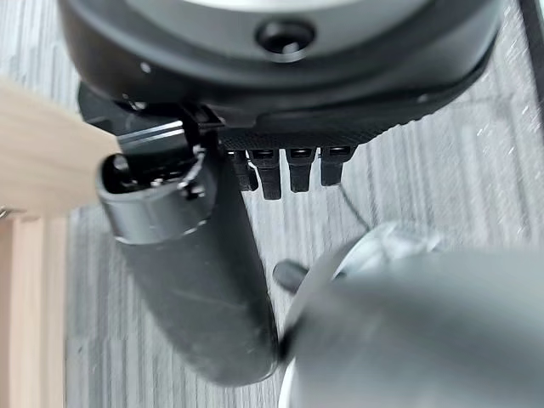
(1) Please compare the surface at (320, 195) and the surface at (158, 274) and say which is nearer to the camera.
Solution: The surface at (158, 274) is nearer the lens.
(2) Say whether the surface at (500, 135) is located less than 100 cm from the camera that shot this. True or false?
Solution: True.
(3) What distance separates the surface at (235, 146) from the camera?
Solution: I'd estimate 7.8 cm.
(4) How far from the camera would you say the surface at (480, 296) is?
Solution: It's about 9.5 cm away.
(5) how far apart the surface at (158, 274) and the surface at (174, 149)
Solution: 3.0 cm or so.
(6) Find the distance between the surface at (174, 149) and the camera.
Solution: Maybe 5.9 cm.
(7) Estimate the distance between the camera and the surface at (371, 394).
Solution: The surface at (371, 394) sits about 7.5 cm away.
